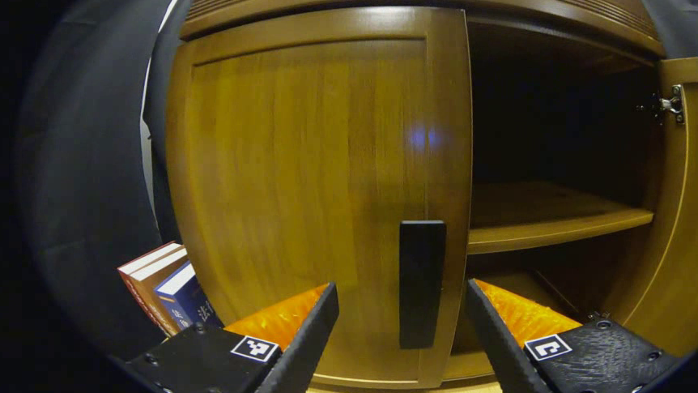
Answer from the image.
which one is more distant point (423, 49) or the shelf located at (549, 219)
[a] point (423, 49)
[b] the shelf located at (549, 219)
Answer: [b] the shelf located at (549, 219)
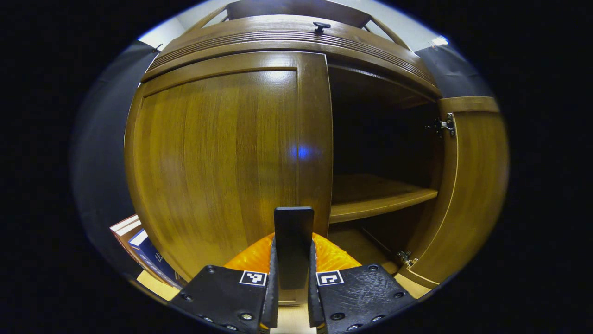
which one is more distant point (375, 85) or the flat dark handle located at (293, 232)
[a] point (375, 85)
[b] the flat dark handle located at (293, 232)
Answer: [a] point (375, 85)
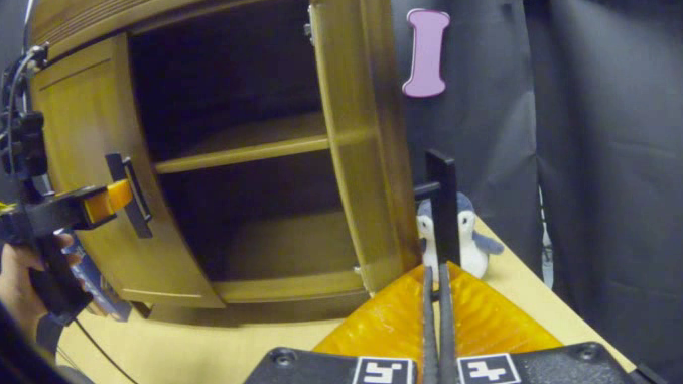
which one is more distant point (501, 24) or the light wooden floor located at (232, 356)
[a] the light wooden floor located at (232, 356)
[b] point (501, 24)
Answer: [b] point (501, 24)
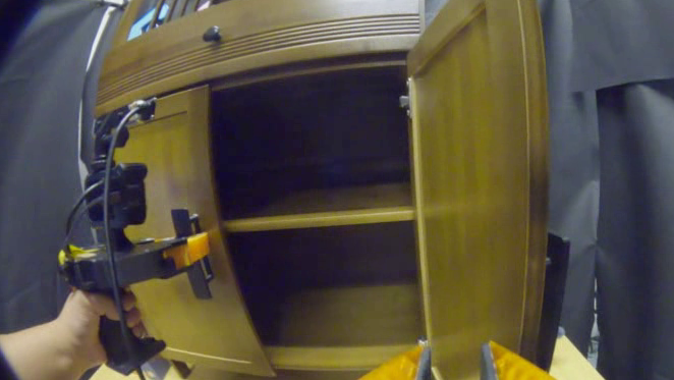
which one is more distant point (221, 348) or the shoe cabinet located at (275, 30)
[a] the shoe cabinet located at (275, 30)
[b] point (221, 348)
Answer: [b] point (221, 348)
